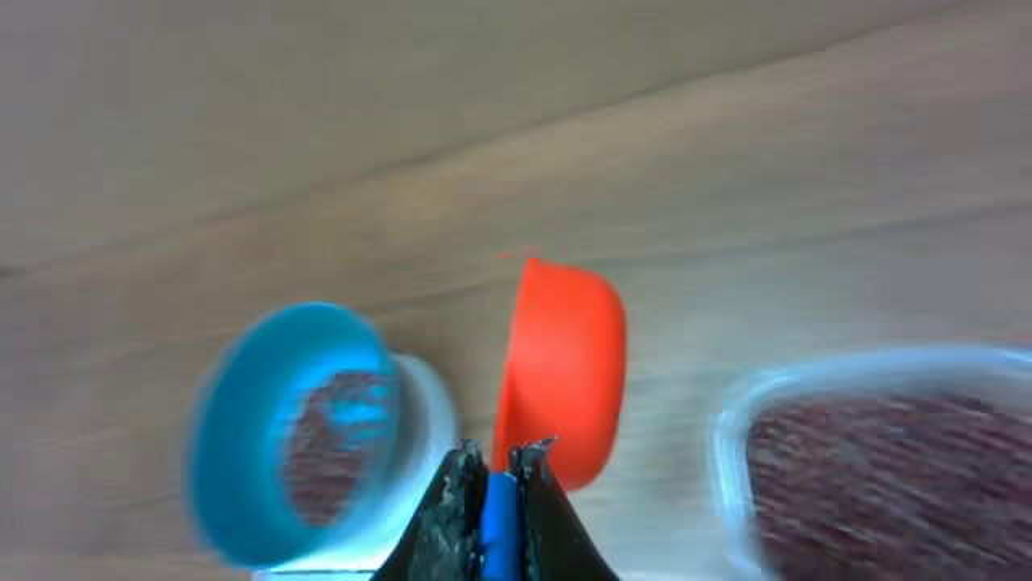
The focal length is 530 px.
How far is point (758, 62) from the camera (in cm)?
42.3
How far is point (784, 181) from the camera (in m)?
0.375
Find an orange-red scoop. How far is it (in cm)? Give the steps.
Position in the image: (568, 333)
Edges: (506, 367), (622, 386)
Size in pixels = sqrt((622 - 506)^2 + (386 - 367)^2) = 118 px
Real size: about 2.9 cm
Depth = focal length * real size / size in pixels = 530 * 2.9 / 118 = 13.0 cm
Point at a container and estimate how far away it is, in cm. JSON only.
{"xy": [894, 372], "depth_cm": 24.4}
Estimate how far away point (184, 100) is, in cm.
46.5
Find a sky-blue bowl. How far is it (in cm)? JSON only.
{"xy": [313, 339], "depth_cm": 39.3}
